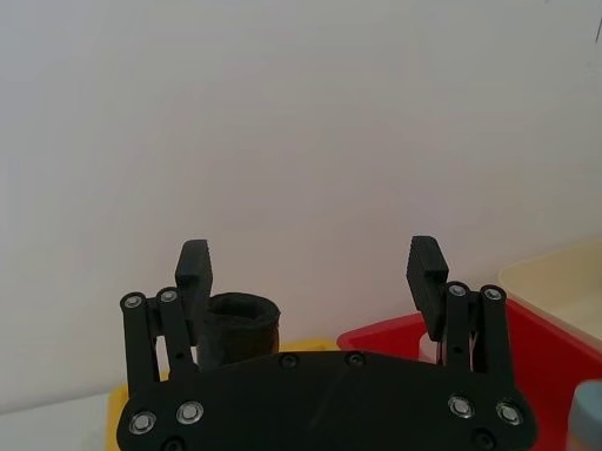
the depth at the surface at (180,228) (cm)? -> 41.1 centimeters
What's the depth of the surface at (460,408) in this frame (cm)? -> 10.6 centimeters
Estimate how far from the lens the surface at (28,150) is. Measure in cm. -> 35.0 centimeters
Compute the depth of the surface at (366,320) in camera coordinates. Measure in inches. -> 20.0 inches
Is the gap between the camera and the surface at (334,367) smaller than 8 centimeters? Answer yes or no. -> no
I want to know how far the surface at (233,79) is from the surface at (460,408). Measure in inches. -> 12.9 inches
